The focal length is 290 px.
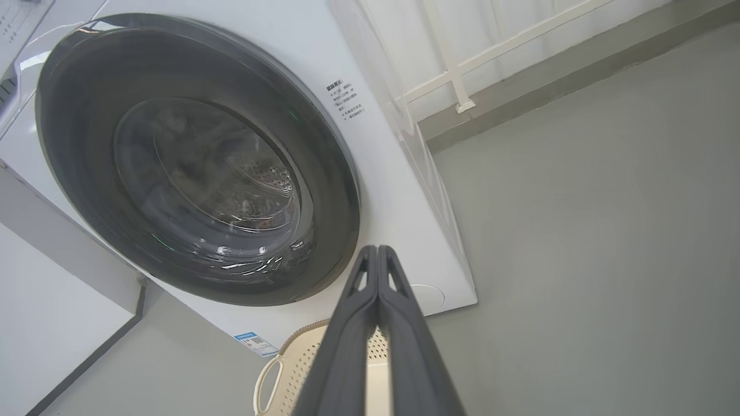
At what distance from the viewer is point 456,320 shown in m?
0.55

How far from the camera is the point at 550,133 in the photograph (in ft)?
2.79

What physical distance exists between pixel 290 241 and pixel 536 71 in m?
1.12

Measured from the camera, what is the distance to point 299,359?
1.833 feet

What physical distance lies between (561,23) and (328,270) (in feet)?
3.66

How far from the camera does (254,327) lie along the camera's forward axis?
64.6 centimetres

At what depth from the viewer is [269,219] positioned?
0.50 meters

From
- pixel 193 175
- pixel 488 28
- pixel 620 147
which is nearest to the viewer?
pixel 193 175

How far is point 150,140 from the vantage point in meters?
0.41

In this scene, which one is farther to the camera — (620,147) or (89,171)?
(620,147)

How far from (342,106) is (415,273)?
12.01 inches

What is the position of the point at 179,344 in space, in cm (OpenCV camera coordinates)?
(-72.0, 51.7, 104.6)

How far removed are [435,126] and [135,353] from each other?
63.36 inches

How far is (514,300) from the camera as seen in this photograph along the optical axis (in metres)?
0.51

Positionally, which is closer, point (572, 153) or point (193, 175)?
point (193, 175)

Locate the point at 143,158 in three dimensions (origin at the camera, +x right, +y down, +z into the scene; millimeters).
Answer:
(-359, -80, 438)

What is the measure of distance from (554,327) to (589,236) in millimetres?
207

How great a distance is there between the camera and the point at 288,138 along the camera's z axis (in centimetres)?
33.6

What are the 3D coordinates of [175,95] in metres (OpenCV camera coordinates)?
(-0.238, -0.139, 0.338)

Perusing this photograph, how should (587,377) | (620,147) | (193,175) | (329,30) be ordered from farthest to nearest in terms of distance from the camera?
(620,147), (193,175), (587,377), (329,30)

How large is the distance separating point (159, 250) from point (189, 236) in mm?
56

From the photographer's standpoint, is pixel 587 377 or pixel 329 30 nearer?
pixel 329 30

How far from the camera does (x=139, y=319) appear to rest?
1.46 metres
